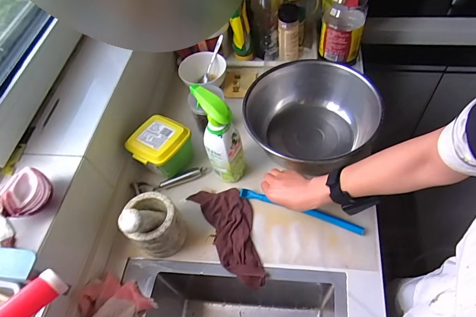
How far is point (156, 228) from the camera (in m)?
0.609
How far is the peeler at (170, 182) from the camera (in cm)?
77.5
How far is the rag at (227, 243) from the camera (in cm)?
69.8
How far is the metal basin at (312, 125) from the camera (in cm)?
80.1
